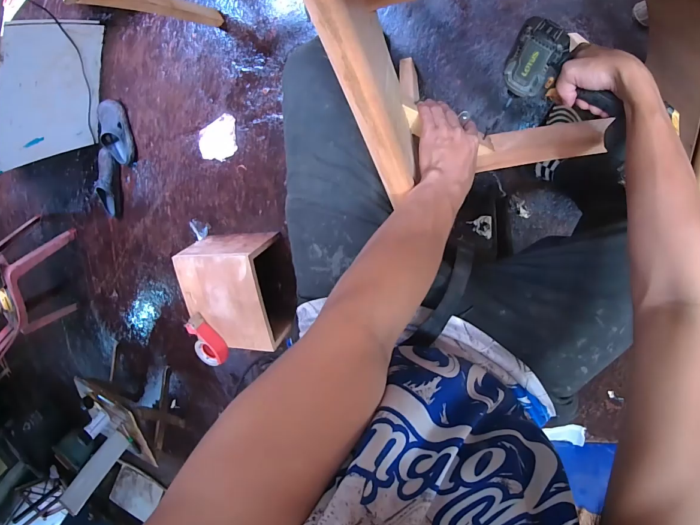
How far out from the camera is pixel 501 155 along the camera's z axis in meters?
0.514

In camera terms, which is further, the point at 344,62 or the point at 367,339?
the point at 344,62

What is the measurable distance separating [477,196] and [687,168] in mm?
696

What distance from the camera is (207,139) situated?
1090 millimetres

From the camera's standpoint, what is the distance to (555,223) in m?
0.883

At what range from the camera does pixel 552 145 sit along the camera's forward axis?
49.4 centimetres

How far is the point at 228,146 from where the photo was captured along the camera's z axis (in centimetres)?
106.8

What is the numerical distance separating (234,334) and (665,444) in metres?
1.114

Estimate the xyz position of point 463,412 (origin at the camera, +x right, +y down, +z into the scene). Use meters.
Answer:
(0.099, 0.136, 0.301)

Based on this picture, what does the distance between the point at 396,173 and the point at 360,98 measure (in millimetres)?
101

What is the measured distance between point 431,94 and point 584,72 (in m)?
0.610

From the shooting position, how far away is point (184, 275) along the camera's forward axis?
106.3cm

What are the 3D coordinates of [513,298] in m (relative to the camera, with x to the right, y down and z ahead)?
(0.197, 0.045, 0.414)

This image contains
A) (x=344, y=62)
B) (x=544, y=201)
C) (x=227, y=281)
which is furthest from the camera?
(x=227, y=281)

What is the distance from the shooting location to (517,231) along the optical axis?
0.924 m

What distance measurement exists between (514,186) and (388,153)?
24.88 inches

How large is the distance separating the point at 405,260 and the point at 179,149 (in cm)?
111.4

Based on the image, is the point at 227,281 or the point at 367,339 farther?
the point at 227,281

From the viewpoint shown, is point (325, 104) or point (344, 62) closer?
point (344, 62)

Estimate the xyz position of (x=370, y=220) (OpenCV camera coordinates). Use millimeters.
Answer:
(24, -49, 435)

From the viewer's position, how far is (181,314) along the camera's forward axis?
146.2 centimetres

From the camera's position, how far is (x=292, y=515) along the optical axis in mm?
164

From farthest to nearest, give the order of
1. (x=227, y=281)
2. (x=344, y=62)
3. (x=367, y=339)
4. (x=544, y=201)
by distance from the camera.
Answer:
(x=227, y=281)
(x=544, y=201)
(x=344, y=62)
(x=367, y=339)
